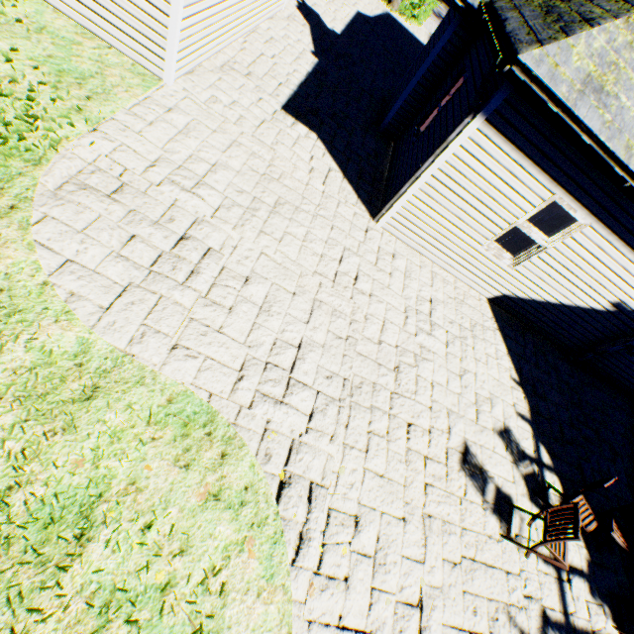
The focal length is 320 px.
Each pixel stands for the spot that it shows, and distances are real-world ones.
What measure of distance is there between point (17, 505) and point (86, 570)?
79 cm

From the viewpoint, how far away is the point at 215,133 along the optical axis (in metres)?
5.91

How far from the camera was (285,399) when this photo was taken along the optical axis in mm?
4223

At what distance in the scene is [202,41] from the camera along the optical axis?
244 inches

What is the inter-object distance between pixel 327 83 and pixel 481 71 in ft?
15.8

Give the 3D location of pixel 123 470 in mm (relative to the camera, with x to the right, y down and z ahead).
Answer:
(-1890, 1494, 3094)

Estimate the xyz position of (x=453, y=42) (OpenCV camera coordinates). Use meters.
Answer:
(3.23, -6.53, 7.53)

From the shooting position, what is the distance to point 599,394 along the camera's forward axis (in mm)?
8734

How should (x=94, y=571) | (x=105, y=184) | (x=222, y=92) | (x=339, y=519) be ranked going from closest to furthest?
(x=94, y=571) < (x=339, y=519) < (x=105, y=184) < (x=222, y=92)

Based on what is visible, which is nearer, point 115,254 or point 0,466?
point 0,466

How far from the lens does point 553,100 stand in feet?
15.1

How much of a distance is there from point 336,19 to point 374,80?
3.44m

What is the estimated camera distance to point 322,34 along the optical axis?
35.2ft

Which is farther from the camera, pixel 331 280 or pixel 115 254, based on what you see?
pixel 331 280

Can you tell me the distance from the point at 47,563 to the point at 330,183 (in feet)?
23.2

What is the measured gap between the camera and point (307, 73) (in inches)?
348

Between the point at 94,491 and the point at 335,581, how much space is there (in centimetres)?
270

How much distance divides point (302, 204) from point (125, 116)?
3.17 metres

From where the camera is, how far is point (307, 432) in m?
4.17

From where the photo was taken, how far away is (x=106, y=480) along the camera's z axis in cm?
300

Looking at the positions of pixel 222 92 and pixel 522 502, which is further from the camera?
pixel 222 92

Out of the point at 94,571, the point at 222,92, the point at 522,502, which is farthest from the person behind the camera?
the point at 222,92

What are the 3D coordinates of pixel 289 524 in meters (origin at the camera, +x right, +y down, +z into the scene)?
(-0.31, 2.34, 3.58)
